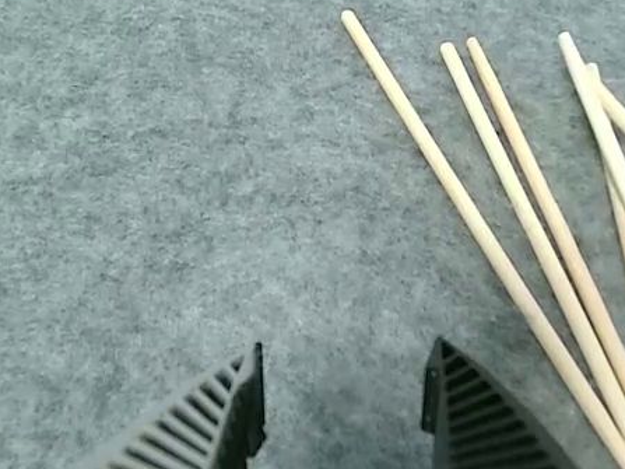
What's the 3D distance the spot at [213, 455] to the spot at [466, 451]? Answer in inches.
Around 1.5 in, point to point.
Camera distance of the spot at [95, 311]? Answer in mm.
Around 191 mm.
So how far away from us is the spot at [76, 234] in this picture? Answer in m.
Depth: 0.203 m.
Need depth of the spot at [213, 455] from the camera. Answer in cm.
About 9.6 cm.
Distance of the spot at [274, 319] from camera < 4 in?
no
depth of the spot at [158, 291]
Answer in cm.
Roughly 19.5 cm.
